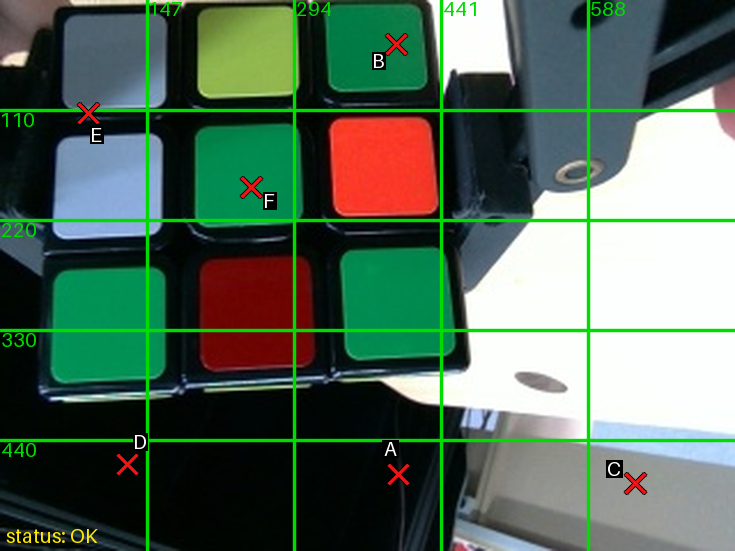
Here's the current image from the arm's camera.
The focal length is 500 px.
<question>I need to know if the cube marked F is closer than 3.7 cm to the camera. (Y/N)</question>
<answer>N</answer>
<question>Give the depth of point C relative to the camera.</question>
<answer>148.6 cm, roughly.</answer>
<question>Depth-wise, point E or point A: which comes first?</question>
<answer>Point E is nearer.</answer>
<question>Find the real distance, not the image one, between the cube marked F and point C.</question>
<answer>Roughly 172.1 cm in a straight line.</answer>
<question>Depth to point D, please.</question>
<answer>It's roughly 107.9 cm from the lens.</answer>
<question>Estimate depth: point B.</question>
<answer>I'd say 8.0 cm.</answer>
